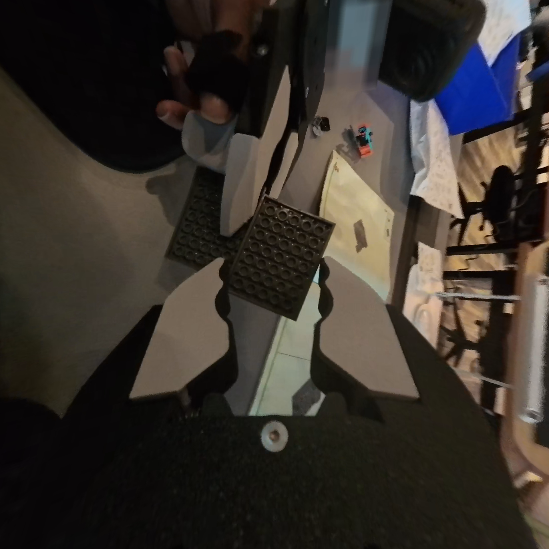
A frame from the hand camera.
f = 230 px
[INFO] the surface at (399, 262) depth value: 43.8 cm
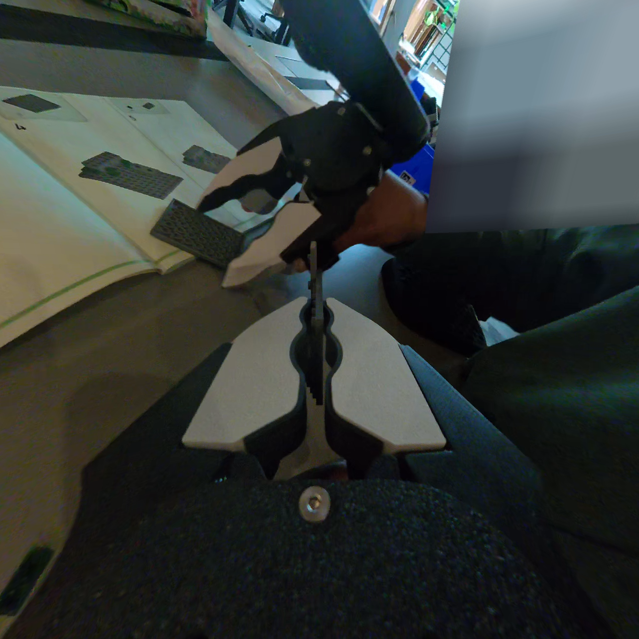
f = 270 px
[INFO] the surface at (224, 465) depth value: 6.0 cm
